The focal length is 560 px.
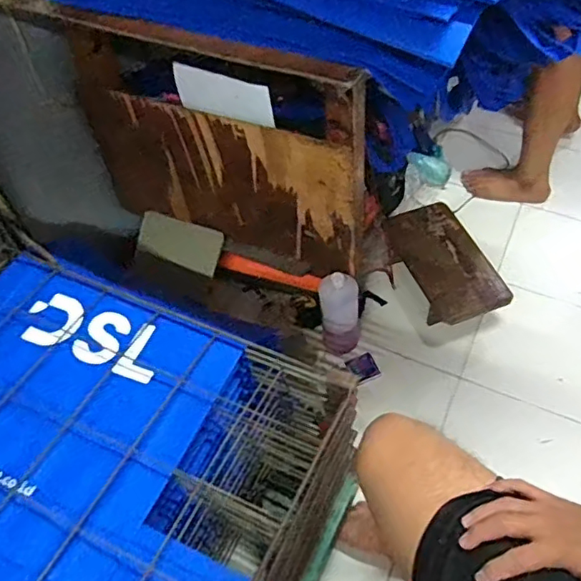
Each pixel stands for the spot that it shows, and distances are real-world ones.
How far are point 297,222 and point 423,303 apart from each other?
1.219ft

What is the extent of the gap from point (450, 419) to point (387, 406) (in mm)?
138

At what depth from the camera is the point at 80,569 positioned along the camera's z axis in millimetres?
701

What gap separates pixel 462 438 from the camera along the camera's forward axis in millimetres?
1170

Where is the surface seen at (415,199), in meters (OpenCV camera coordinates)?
(0.352, -0.256, 1.525)

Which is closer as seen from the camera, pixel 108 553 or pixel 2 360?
pixel 108 553

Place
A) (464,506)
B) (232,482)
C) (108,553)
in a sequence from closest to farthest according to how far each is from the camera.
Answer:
(464,506) → (108,553) → (232,482)

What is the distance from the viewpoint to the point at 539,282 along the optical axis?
4.647ft

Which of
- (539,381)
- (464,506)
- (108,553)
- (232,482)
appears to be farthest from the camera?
(539,381)

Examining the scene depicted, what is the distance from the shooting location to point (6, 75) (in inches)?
42.84

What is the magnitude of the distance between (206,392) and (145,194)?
0.631 metres

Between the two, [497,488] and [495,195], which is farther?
[495,195]

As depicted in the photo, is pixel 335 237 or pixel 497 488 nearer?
pixel 497 488

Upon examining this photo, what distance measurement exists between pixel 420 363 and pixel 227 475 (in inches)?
21.67

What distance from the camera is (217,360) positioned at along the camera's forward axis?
2.800 feet

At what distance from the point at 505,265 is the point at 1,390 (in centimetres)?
118.6

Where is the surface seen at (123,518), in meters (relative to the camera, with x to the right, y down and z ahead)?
(-0.197, 0.272, 0.720)

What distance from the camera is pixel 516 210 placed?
1.495 metres

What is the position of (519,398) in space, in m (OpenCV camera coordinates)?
(0.496, 0.233, 1.176)

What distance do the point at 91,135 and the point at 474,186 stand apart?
1000 millimetres

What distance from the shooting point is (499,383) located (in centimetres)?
120.4

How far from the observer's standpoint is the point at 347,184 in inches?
38.83

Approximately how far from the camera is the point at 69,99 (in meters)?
1.171
